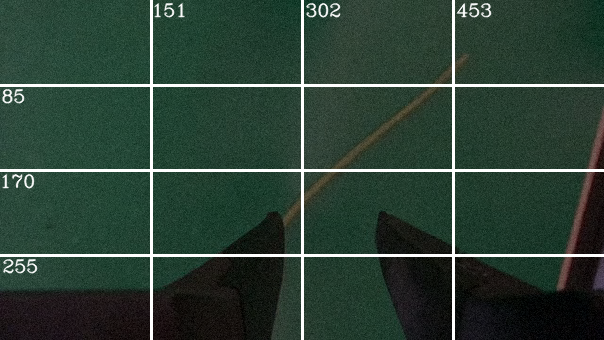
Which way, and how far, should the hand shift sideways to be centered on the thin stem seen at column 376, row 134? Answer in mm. Right 33 mm.
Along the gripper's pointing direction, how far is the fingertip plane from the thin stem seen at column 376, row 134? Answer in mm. 85 mm.
